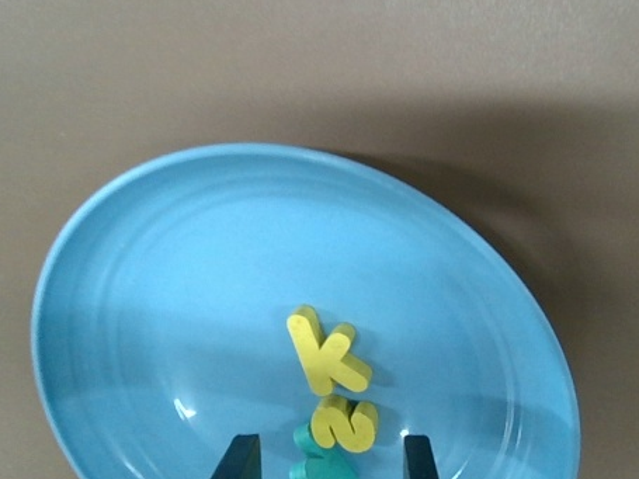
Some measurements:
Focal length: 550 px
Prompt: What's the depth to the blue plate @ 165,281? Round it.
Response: 21 centimetres.

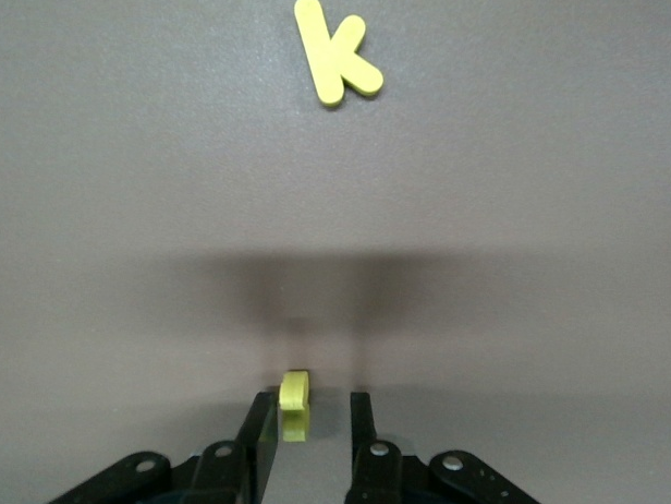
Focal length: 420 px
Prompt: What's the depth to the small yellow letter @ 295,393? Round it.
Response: 15 centimetres.

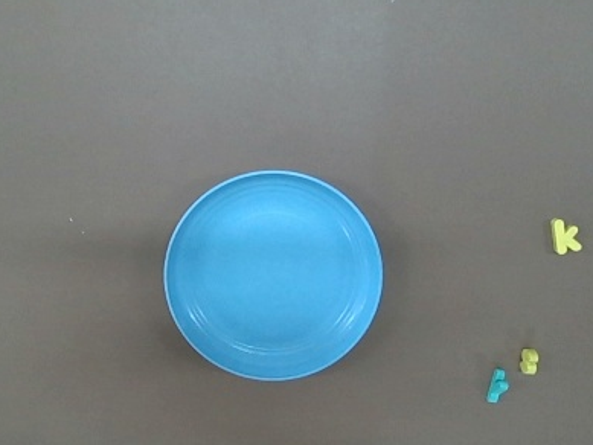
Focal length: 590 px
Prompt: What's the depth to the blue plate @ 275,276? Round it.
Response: 55 centimetres.

